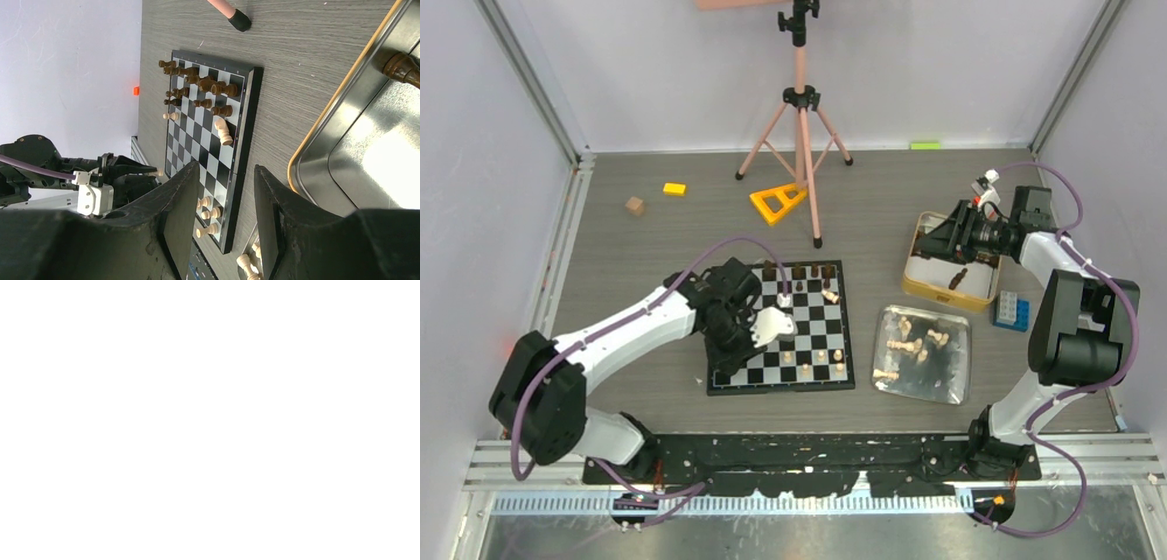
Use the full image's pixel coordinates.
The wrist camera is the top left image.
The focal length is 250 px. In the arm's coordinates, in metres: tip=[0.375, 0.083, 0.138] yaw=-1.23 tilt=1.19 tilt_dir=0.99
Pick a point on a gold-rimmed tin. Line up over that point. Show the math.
Gold-rimmed tin: pixel (378, 152)
Spot straight below the gripper: (345, 156)
Error right in the picture ≈ 0.027 m
Error up in the picture ≈ 0.006 m
Picture right, in the arm's axes = (cos(yaw), sin(yaw)) = (cos(-1.23), sin(-1.23)) = (0.334, -0.942)
Picture up, in the arm's axes = (-sin(yaw), cos(yaw)) = (0.942, 0.334)
Move = error right · picture right + error up · picture up = 0.027 · (0.334, -0.942) + 0.006 · (0.942, 0.334) = (0.015, -0.023) m
Goal = tip + move = (0.375, 0.083) + (0.015, -0.023) = (0.390, 0.060) m
Length of the move = √(0.015² + (-0.023)²) = 0.027 m
Lined up to begin with (within 0.02 m)? 0.027 ≥ 0.02, so no
